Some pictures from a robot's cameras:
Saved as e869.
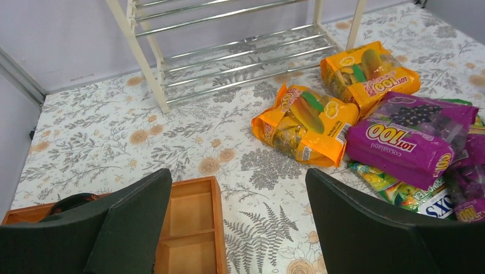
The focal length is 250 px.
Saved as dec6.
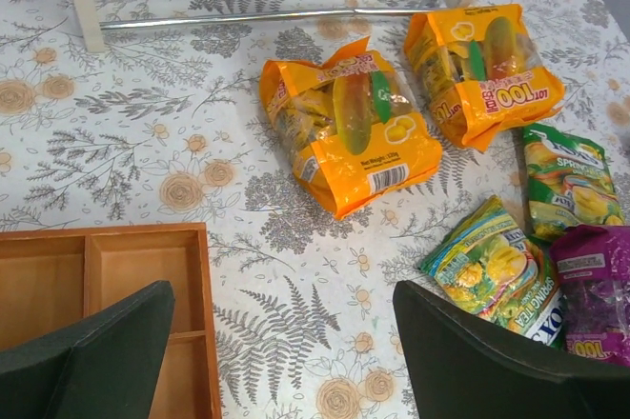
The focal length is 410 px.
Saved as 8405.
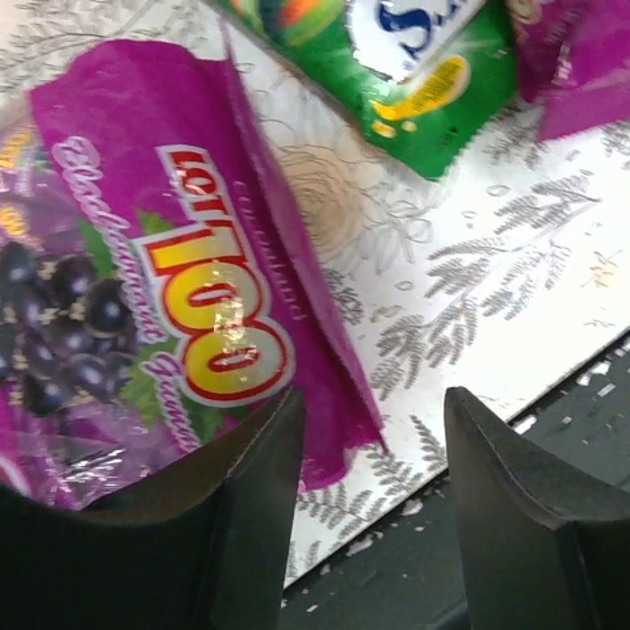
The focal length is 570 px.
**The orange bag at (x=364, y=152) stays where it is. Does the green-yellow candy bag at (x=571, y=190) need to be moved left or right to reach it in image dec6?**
left

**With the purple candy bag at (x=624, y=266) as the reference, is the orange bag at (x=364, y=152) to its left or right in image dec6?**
left

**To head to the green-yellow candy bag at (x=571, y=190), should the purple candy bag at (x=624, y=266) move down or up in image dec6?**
up

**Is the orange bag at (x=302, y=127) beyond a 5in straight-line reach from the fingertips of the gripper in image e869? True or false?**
true

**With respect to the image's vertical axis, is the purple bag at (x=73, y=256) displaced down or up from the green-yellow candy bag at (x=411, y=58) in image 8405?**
down

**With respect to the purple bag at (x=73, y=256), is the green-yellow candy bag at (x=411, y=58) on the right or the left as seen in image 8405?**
right

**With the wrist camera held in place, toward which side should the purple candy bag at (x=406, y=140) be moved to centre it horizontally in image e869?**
left

